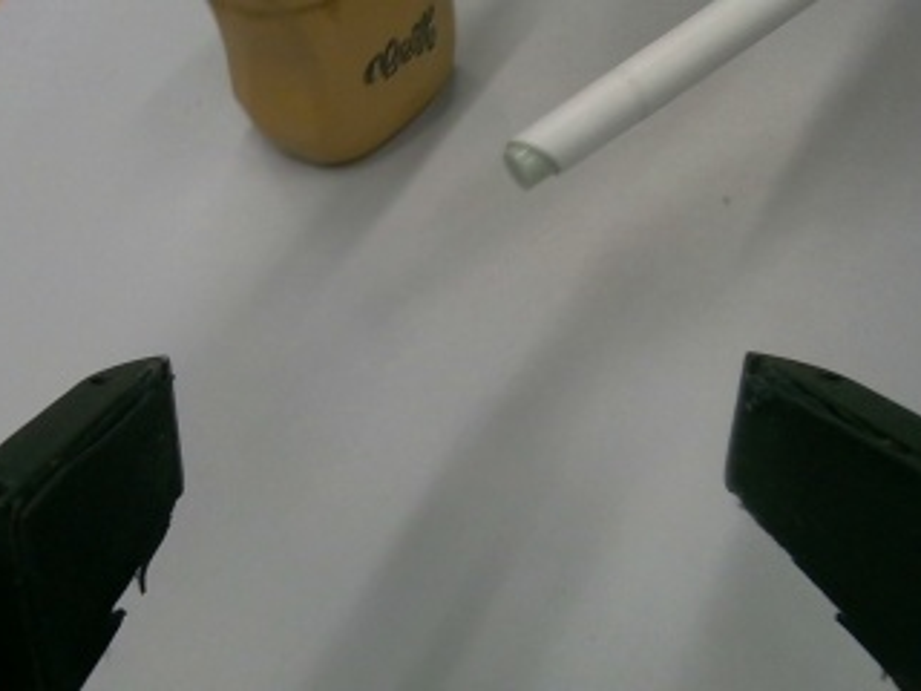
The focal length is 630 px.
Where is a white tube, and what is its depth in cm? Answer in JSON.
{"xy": [674, 64], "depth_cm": 12.9}
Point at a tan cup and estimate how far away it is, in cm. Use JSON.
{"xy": [341, 64], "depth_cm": 19.3}
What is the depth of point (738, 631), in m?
0.137
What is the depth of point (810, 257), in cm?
17.6
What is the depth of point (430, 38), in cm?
20.9
